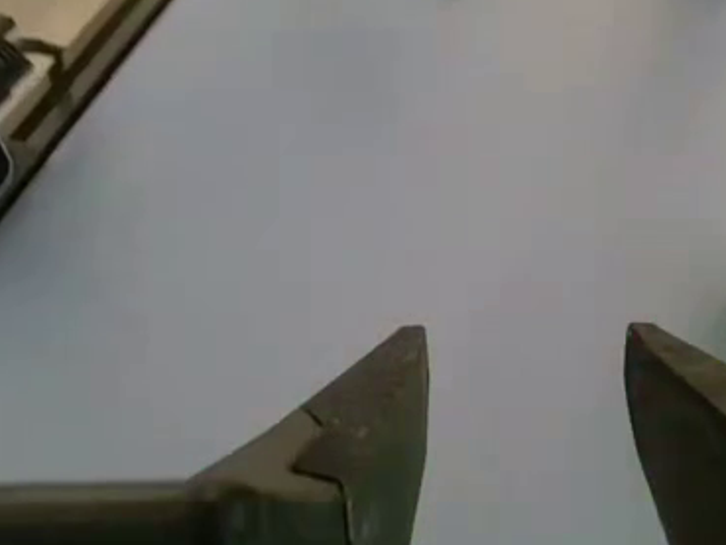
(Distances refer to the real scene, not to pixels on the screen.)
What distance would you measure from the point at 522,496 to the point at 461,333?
62mm

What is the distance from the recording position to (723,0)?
0.417 meters

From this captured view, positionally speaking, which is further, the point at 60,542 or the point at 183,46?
the point at 183,46

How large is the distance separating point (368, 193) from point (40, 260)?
0.393 ft

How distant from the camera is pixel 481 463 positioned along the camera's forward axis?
0.690 ft

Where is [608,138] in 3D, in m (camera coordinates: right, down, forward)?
(0.126, -0.069, 0.314)

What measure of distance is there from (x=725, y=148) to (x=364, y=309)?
0.749 feet

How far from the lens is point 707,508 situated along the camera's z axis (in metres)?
0.073

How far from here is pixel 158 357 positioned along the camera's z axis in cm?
22.0

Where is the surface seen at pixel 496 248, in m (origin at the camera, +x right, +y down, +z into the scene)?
(0.056, -0.010, 0.263)

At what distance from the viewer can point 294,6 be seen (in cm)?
33.8

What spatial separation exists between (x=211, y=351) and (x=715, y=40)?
0.369m

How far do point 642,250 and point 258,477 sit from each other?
0.251 m

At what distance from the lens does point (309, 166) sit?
276 millimetres

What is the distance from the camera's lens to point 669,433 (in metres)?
0.083

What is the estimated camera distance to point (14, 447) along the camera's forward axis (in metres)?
0.200

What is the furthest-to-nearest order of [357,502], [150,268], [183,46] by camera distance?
[183,46], [150,268], [357,502]

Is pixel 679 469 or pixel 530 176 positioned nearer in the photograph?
pixel 679 469

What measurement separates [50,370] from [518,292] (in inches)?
6.40

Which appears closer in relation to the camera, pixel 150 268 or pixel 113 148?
pixel 150 268

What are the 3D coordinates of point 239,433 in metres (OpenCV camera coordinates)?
(-0.037, 0.050, 0.209)

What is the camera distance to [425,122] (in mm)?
302

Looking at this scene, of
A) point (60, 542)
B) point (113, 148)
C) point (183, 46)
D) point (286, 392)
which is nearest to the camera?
point (60, 542)
